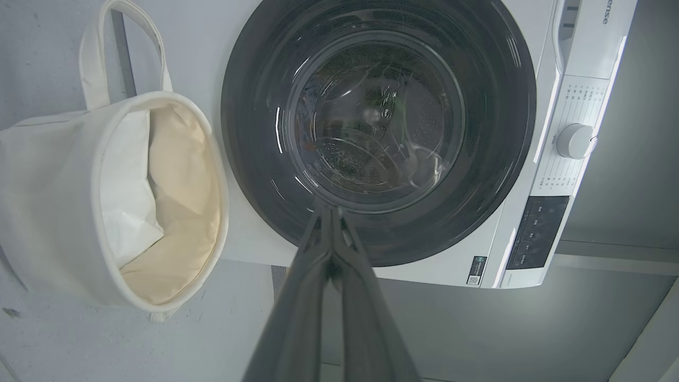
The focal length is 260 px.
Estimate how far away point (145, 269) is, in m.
0.464
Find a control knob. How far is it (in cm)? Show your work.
Position in the image: (575, 140)
Opposite edges: (557, 138), (594, 144)
Size in the image = √((594 - 557)² + (144 - 138)²) = 37 px
True size ≈ 6.6 cm
Depth = focal length × true size / size in the image = 260 × 6.6 / 37 = 46.4 cm
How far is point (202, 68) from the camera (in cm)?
47.5
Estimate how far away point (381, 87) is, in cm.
47.9
